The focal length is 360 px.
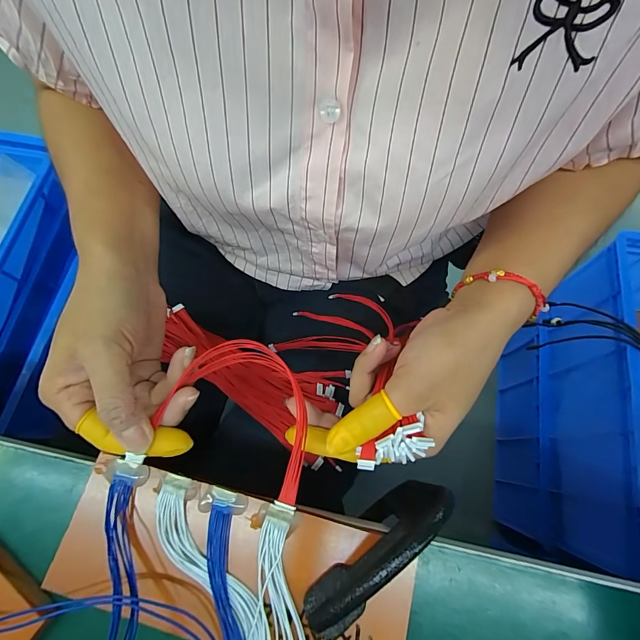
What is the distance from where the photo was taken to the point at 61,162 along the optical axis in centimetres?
30.3

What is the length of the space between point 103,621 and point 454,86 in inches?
14.41

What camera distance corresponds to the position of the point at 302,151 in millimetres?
223

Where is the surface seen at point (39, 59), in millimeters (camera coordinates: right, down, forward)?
(-199, -185, 258)

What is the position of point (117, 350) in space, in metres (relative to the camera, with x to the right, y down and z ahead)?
(-0.119, 0.018, 0.212)

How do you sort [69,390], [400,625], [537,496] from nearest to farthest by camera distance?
[400,625], [69,390], [537,496]

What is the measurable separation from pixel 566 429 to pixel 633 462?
16.4 cm

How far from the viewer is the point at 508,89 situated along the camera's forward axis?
178 mm

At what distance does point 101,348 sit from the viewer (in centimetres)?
20.8

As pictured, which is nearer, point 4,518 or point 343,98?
point 343,98

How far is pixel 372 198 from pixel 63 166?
26.2 cm

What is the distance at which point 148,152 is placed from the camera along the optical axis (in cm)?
25.2

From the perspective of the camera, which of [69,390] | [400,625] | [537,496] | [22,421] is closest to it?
[400,625]

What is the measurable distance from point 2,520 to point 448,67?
1.187ft

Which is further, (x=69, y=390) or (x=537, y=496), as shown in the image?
(x=537, y=496)

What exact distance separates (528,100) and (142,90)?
0.210m

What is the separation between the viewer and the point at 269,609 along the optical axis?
19.5 centimetres

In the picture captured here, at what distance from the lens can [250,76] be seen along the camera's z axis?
0.196 m

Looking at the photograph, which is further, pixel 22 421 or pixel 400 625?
pixel 22 421

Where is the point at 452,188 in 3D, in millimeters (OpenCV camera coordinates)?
(80, -79, 219)

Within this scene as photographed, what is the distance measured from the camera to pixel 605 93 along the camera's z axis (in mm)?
188

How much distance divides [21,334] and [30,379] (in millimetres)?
123

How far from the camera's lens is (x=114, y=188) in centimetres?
28.6
